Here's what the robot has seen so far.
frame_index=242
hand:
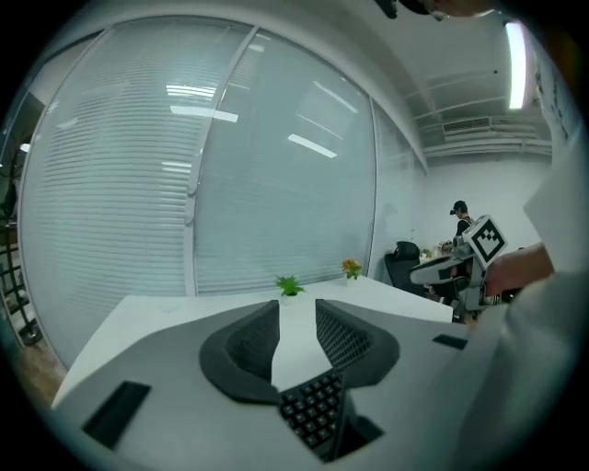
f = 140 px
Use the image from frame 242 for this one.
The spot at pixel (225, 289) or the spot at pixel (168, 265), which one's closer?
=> the spot at pixel (168, 265)
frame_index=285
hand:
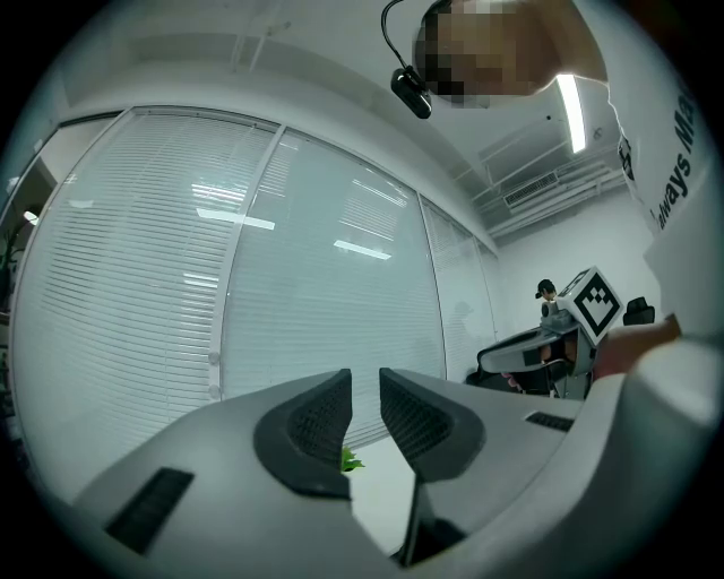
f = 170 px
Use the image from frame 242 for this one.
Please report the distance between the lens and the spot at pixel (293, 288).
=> 463mm
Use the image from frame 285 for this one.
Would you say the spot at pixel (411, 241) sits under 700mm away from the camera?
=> no
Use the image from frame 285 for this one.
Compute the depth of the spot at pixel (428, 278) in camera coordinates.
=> 1021mm
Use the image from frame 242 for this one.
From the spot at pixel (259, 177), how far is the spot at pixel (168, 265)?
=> 470mm
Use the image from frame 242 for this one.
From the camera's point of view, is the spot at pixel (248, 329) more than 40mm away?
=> yes
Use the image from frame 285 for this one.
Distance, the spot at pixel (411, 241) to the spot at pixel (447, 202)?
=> 963mm
